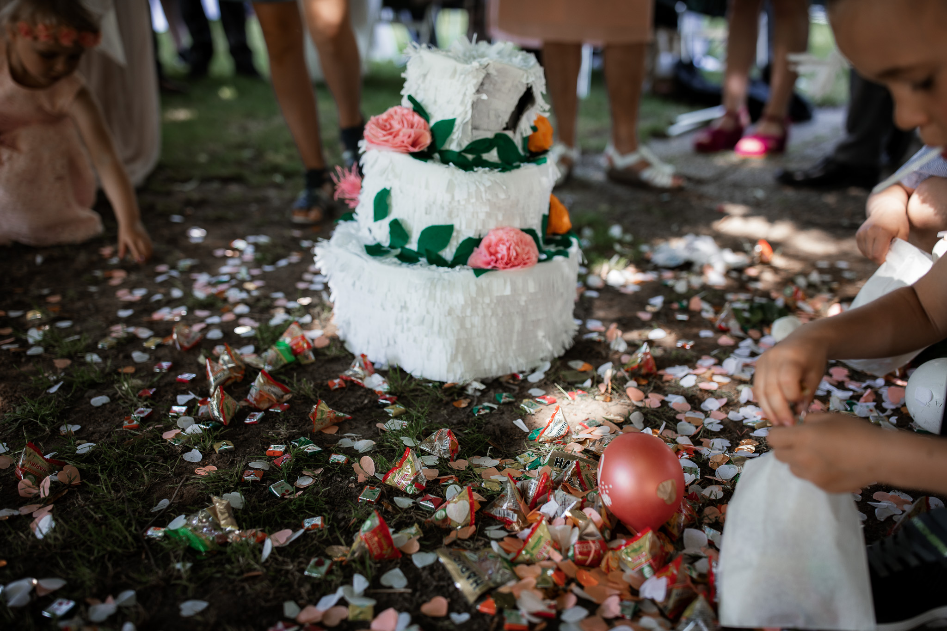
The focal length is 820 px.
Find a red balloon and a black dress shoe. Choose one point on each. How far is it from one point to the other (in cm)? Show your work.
Red balloon: at (640, 480), depth ~ 85.6 cm
Black dress shoe: at (830, 175), depth ~ 201.6 cm
Offset across the image ~ 87.4 cm
Depth offset = 201.6 - 85.6 = 116.0 cm
Distance = sqrt(offset across the image**2 + depth offset**2) = sqrt(87.4**2 + 116.0**2) = 145.2 cm
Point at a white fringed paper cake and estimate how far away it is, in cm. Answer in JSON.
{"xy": [451, 219], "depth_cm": 108.1}
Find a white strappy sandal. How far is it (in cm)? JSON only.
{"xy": [645, 175], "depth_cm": 200.4}
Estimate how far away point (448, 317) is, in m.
1.08
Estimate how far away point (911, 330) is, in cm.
88.3
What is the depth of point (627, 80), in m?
1.91
